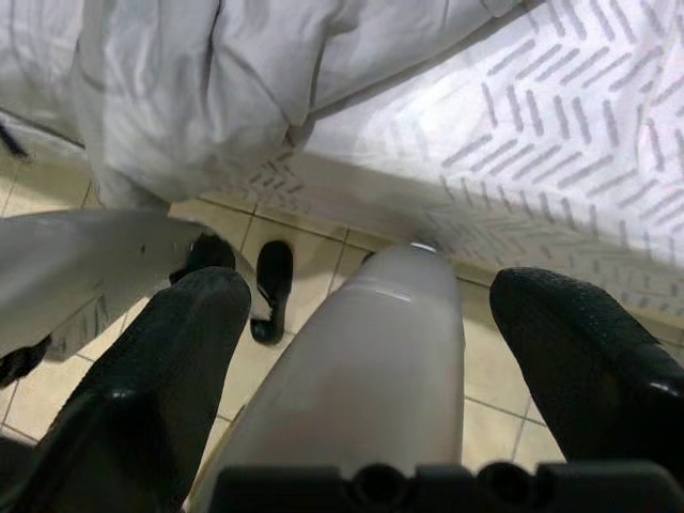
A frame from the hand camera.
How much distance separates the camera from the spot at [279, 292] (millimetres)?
around 734 mm
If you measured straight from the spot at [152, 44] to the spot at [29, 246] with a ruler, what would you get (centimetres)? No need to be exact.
around 16 cm
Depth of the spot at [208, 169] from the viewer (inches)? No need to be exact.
around 14 in
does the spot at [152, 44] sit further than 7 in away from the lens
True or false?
true
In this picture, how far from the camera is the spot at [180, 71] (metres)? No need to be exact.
around 0.31 m
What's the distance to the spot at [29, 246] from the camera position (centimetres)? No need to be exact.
around 27 cm
